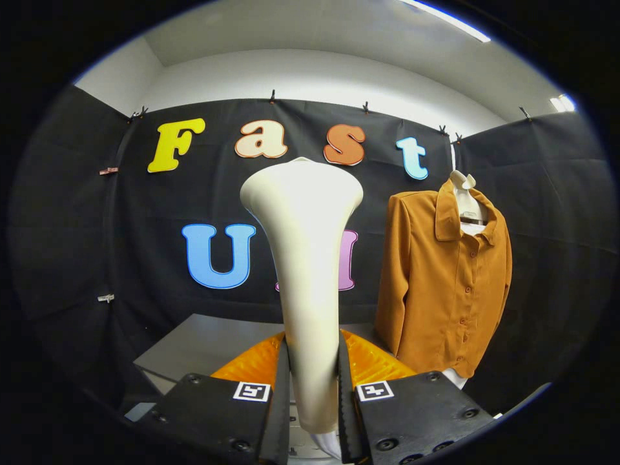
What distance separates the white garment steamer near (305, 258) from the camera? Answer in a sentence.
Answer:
I'd say 110 mm.
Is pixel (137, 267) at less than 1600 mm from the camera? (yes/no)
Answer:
yes
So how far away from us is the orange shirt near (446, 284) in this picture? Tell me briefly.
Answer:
About 380 mm.
